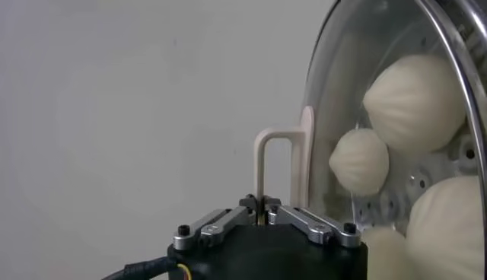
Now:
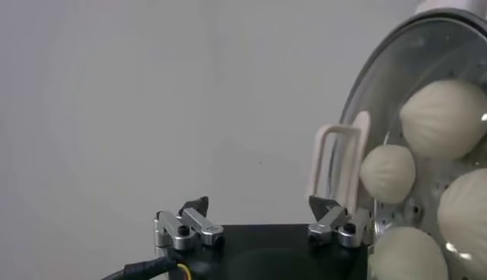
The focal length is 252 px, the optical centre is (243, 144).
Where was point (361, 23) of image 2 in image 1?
out of view
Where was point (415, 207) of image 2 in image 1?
[391, 202]
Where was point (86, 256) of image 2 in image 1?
[69, 263]
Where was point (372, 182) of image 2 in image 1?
[343, 175]
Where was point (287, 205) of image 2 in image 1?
[268, 191]
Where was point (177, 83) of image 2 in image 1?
[134, 73]
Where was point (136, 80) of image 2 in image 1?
[88, 74]
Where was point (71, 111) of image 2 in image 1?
[22, 116]
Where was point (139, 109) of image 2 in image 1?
[97, 106]
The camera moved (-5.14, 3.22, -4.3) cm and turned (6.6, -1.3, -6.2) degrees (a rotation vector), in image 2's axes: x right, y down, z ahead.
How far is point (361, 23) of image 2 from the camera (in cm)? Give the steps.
Match in image 1: out of view, so can't triangulate
Depth: about 56.7 cm
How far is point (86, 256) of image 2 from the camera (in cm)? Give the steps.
Match in image 1: (69, 263)
Lens distortion: small
With the camera's turn undone = (69, 263) rotated by (-6.6, 1.3, 6.2) degrees = (54, 278)
Parallax in x = 54 - 86 = -32 px
Pixels from centre = 54 - 243 = -189 px
Depth = (focal length * move right - pixels from centre * move ahead) / parallax = (252 * (-5.14) - (-189) * (-4.3)) / (-32) = (-1295.28 - 812.7) / (-32) = -2107.98 / (-32) = 65.9 cm
